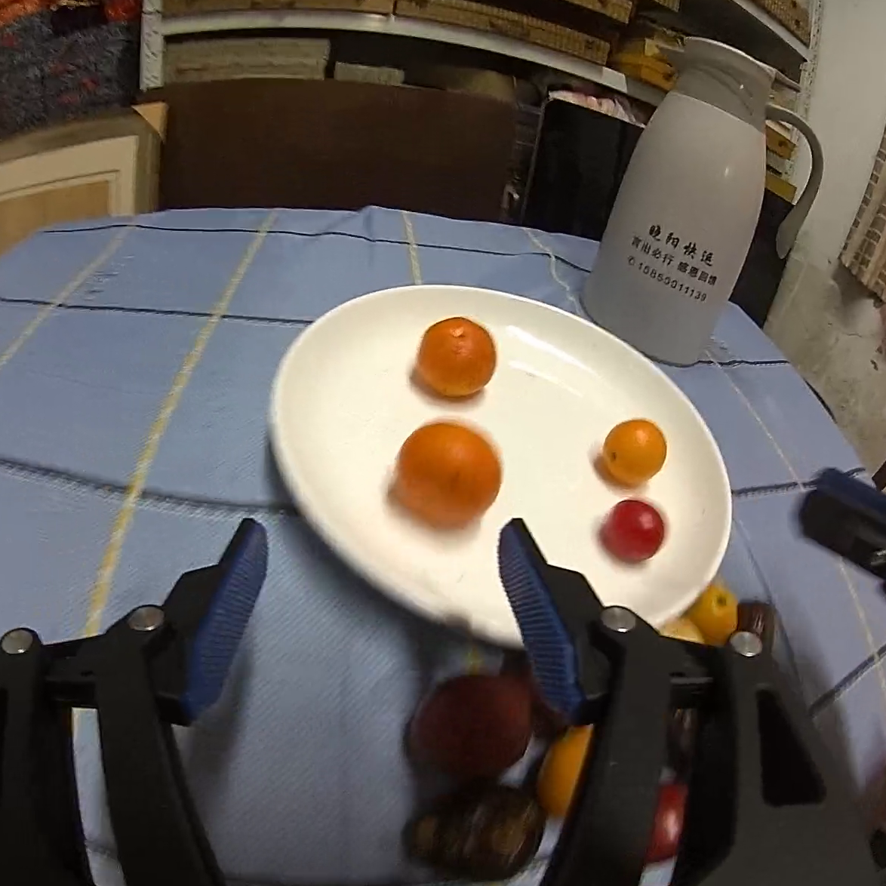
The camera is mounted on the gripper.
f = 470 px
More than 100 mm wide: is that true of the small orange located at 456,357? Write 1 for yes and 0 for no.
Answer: 0
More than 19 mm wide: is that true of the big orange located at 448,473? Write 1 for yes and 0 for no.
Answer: 1
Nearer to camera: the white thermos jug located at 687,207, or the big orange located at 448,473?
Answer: the big orange
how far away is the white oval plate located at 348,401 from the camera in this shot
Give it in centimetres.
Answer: about 25.4 cm
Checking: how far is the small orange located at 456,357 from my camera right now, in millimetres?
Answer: about 251 mm
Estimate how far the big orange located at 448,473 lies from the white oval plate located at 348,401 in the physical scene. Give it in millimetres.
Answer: about 89 mm
